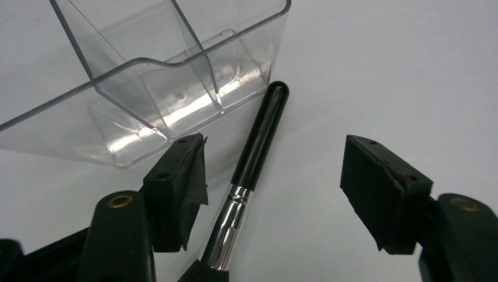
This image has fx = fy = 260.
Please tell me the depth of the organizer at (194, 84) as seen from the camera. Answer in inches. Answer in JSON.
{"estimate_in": 4.7}
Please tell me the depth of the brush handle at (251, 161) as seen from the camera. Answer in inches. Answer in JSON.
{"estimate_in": 6.5}
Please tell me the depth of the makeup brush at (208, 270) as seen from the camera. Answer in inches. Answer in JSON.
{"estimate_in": 5.8}
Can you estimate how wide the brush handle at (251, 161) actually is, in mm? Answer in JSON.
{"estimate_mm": 15}
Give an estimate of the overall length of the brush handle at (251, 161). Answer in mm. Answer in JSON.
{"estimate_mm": 76}
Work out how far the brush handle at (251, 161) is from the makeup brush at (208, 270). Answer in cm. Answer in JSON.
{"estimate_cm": 6.9}
